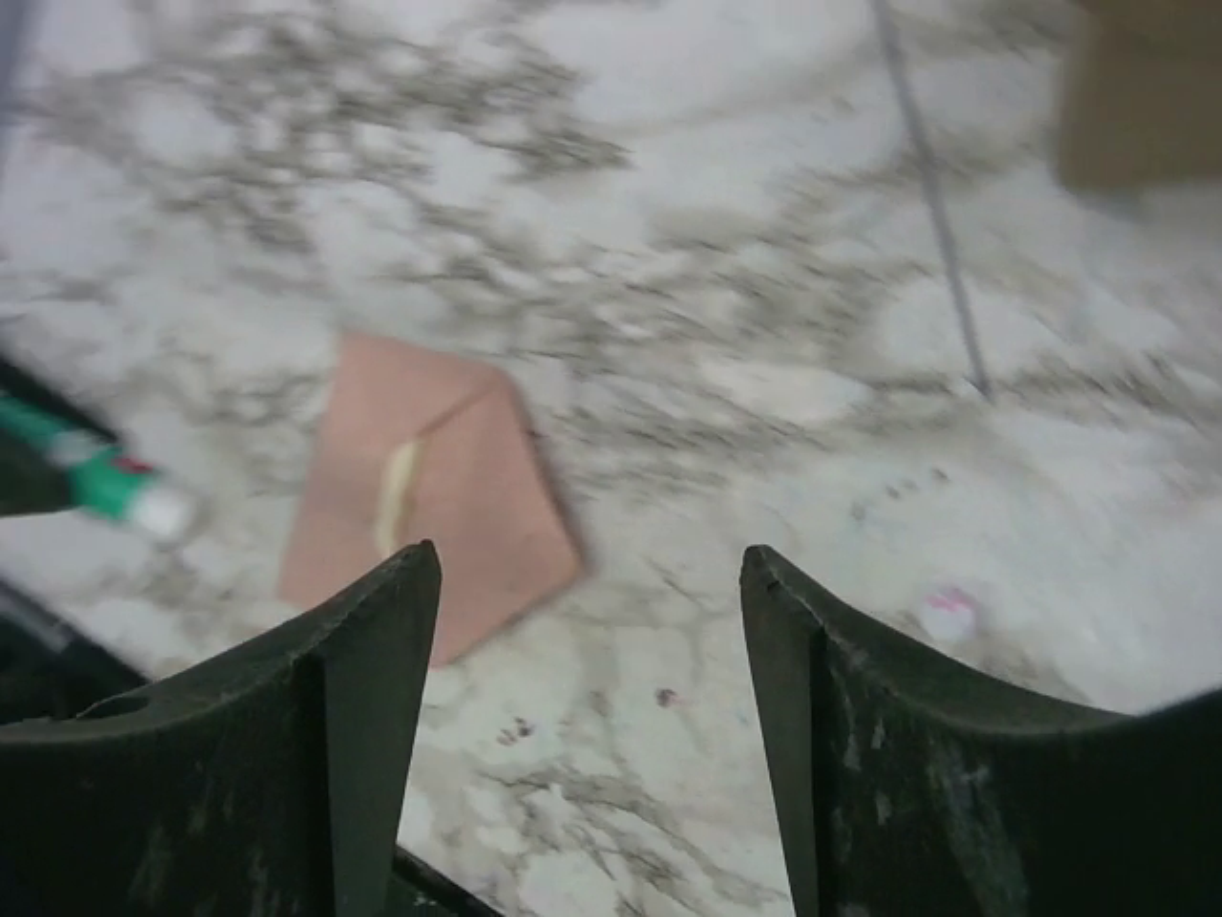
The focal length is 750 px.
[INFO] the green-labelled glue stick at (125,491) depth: 20 centimetres
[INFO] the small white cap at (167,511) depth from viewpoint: 20 centimetres
